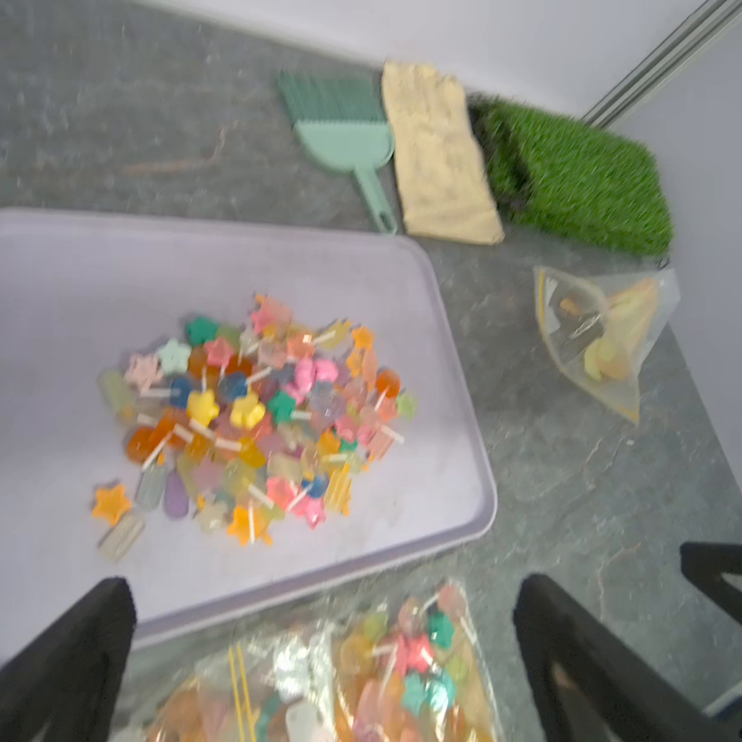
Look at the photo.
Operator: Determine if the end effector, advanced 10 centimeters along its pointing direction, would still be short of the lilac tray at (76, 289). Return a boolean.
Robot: True
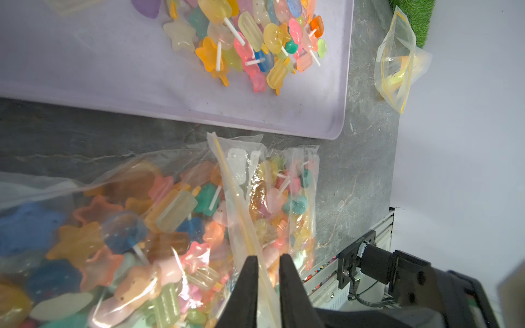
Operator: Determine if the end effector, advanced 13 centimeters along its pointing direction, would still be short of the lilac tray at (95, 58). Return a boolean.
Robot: False
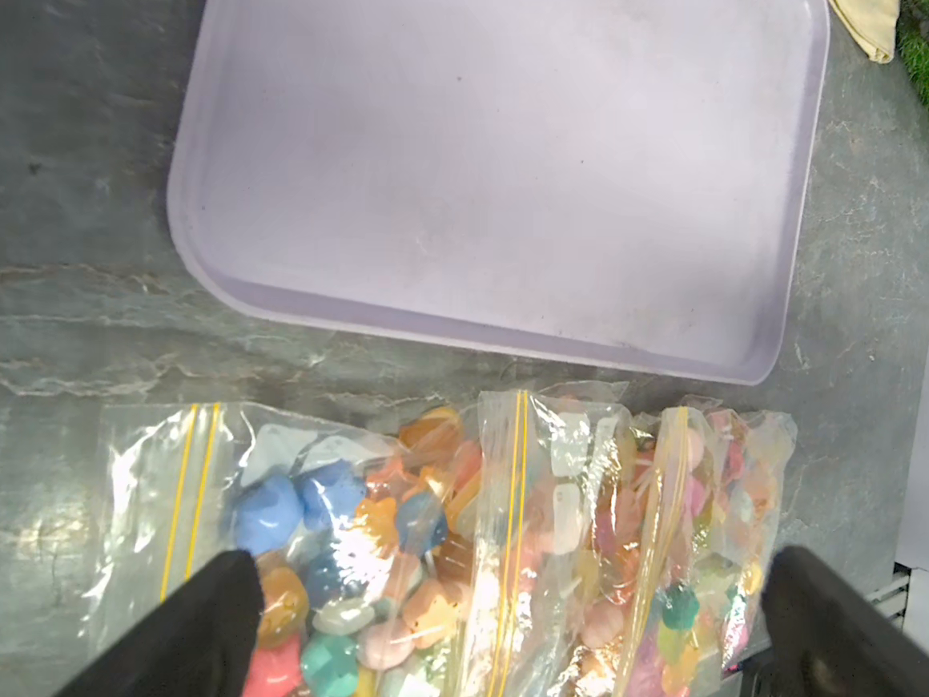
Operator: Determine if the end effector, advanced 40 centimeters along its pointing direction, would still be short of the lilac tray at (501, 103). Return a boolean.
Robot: False
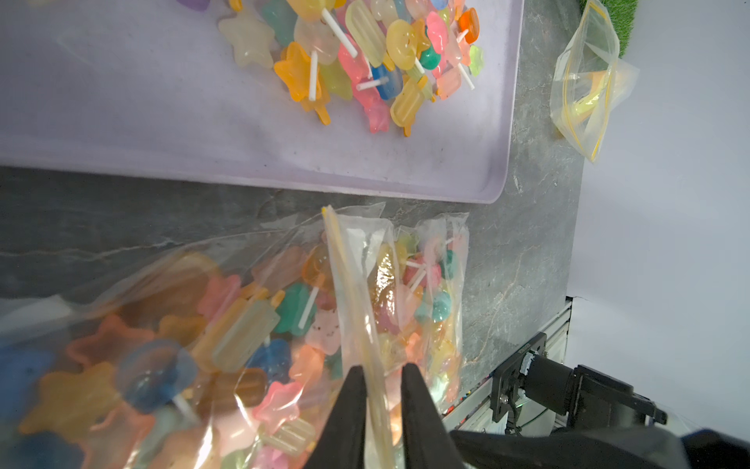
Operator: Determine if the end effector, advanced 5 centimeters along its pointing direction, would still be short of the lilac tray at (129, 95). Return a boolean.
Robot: False
